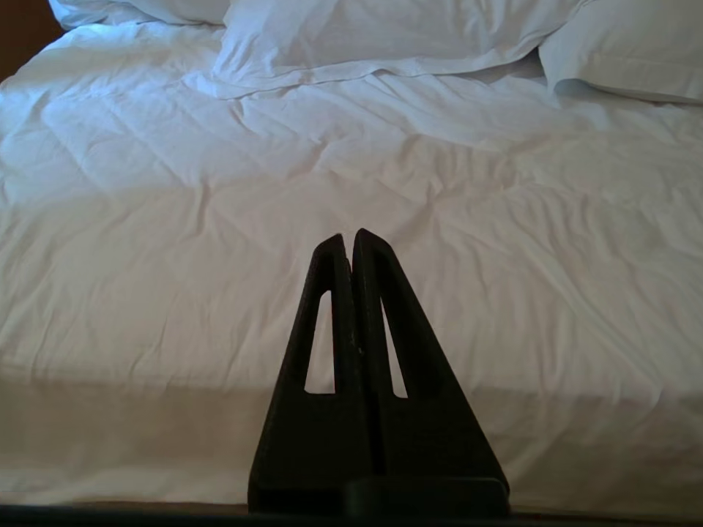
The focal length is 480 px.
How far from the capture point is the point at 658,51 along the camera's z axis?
2.828ft

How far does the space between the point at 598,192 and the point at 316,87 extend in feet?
1.73

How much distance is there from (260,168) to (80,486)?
516 mm

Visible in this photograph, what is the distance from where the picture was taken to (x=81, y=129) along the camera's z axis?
30.30 inches

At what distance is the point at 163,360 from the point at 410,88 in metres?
0.70

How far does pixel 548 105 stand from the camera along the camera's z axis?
0.89 metres

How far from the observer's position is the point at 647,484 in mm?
560

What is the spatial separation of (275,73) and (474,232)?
0.55 meters

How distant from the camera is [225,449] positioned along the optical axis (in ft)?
1.80

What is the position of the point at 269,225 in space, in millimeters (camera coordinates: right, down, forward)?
(-110, -50, 613)

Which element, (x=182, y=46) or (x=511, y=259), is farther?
(x=182, y=46)

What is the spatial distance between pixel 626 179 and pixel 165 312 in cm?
66.4

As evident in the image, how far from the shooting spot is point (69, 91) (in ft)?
2.87

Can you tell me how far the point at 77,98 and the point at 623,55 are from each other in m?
0.98

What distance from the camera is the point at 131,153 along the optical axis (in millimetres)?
726

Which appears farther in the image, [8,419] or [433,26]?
[433,26]

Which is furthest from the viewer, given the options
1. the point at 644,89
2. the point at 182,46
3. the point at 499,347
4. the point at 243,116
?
the point at 182,46

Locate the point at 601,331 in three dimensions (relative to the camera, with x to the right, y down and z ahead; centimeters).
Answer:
(25.9, 7.2, 52.2)

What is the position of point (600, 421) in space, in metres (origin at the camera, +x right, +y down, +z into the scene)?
(0.250, 0.161, 0.504)

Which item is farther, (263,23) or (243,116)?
(263,23)

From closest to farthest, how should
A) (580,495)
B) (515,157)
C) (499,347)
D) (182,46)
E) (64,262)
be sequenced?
(499,347)
(64,262)
(580,495)
(515,157)
(182,46)

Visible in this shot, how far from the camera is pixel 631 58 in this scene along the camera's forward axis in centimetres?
86.0

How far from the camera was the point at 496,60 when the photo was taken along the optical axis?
0.96 metres
